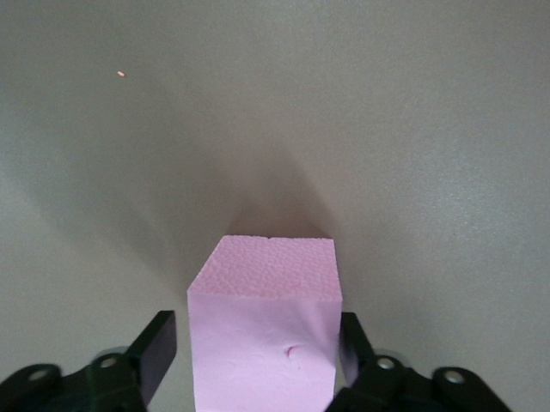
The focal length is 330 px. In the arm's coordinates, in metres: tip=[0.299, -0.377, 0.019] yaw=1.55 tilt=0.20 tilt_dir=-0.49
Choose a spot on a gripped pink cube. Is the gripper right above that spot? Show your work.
Gripped pink cube: pixel (264, 296)
Spot straight below the gripper: (256, 335)
Gap right in the image ≈ 0.008 m
Gap up in the image ≈ 0.039 m
Image right, in the arm's axes = (cos(yaw), sin(yaw)) = (cos(1.55), sin(1.55)) = (0.021, 1.000)
Image up, in the arm's axes = (-sin(yaw), cos(yaw)) = (-1.000, 0.021)
Move = gap right × image right + gap up × image up = 0.008 × (0.021, 1.000) + 0.039 × (-1.000, 0.021) = (-0.039, 0.009) m
New position = tip + move = (0.299, -0.377) + (-0.039, 0.009) = (0.260, -0.368) m
Length of the move = √((-0.039)² + 0.009²) = 0.040 m
Lined up (within 0.02 m)? 0.040 ≥ 0.02, so no
